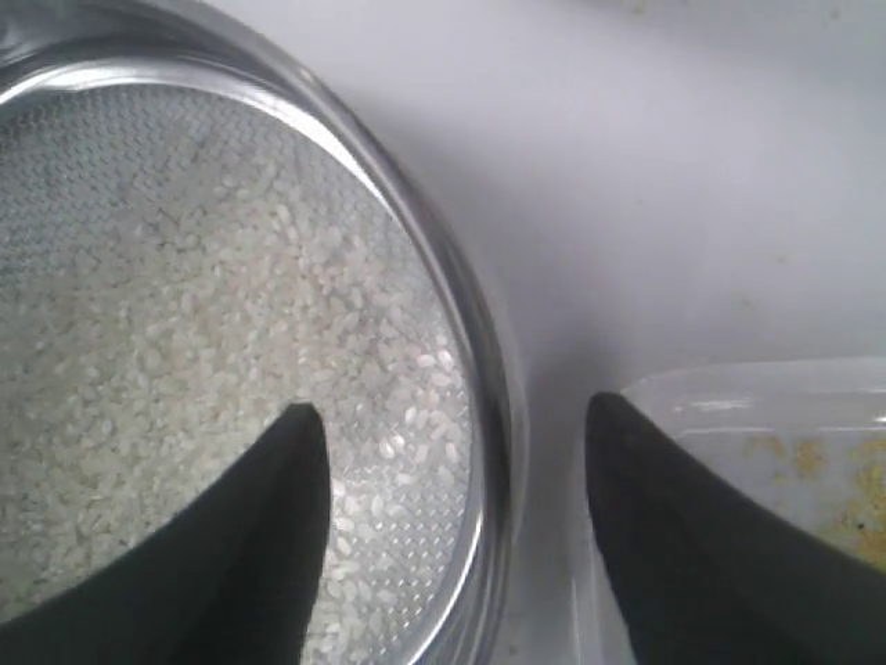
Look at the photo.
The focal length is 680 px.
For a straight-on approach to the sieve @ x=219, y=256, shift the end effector 5.7 centimeters to the left and 2.5 centimeters up.
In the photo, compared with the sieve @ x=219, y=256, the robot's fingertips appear lower.
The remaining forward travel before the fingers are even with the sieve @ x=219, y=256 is 6.5 centimeters.
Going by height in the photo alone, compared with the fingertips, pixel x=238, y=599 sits lower.
